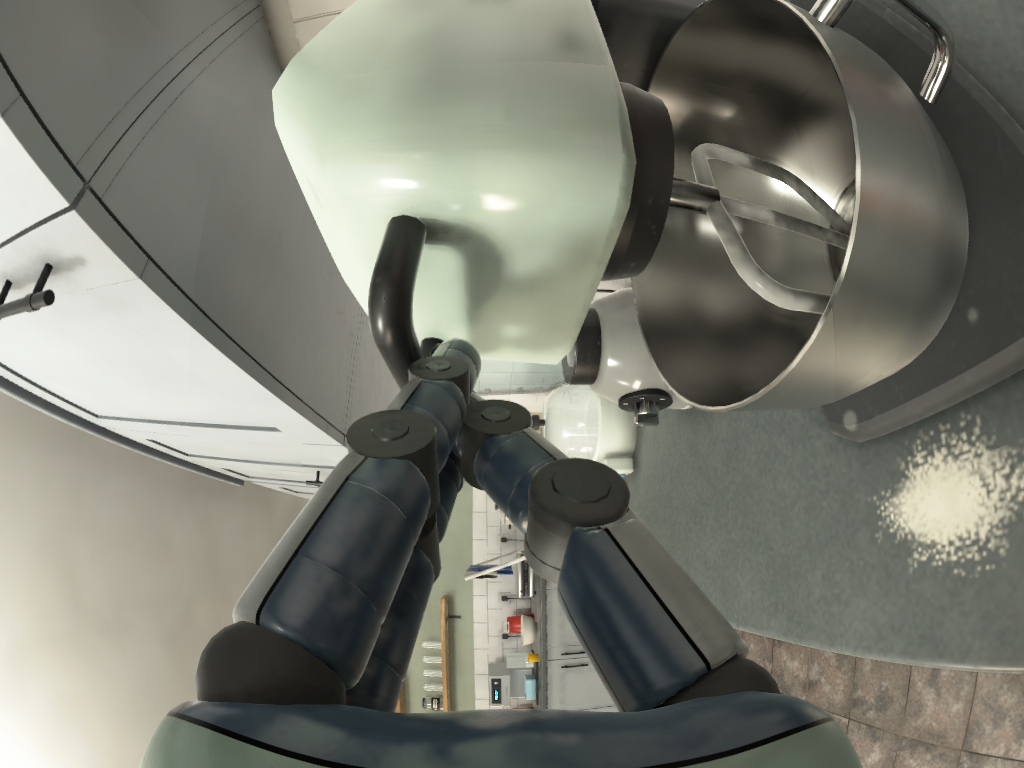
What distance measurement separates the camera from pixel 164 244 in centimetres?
22.9

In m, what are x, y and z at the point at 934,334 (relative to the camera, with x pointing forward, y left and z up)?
(0.109, -0.181, 0.021)

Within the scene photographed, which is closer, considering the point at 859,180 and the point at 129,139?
the point at 859,180

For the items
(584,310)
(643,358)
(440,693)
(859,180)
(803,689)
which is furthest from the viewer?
(440,693)

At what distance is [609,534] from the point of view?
0.066 meters

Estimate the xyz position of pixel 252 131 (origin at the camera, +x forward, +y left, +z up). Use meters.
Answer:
(0.320, 0.277, 0.270)

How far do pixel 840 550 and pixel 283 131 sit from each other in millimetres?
429

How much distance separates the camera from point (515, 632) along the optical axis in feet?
7.617

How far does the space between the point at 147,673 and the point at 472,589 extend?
2.125 metres

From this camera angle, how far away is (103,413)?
0.564 m

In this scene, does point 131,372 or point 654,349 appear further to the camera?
point 131,372

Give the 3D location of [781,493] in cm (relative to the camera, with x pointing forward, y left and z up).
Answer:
(33.6, -26.5, -10.8)

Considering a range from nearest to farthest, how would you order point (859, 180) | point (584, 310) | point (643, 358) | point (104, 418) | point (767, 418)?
point (859, 180) → point (584, 310) → point (767, 418) → point (643, 358) → point (104, 418)

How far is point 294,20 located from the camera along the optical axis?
0.282 meters

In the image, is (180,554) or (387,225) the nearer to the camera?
(387,225)

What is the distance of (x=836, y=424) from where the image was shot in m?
0.234

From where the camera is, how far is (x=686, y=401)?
18.4 cm

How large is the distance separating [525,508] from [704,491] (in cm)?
49.8

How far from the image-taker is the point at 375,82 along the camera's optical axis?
0.088 m

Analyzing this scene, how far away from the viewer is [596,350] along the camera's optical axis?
48.6 centimetres

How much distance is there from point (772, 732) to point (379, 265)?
0.108m

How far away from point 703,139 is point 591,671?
8.569ft

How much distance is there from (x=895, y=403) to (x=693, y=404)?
0.155 m
